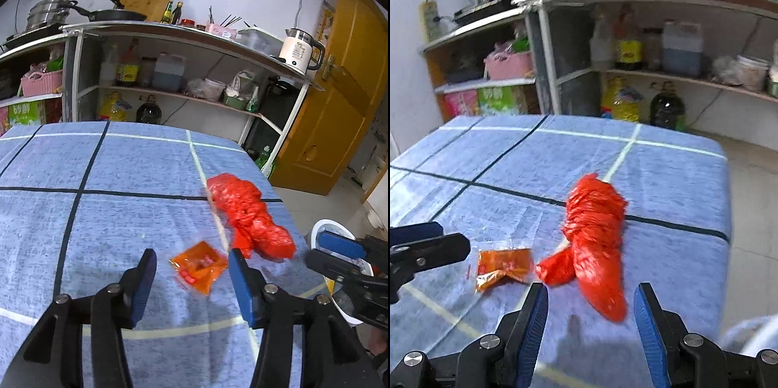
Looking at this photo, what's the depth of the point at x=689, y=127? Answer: 44.6 inches.
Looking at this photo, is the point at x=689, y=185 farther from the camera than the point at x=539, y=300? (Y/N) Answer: Y.
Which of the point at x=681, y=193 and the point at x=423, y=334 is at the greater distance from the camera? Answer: The point at x=681, y=193.
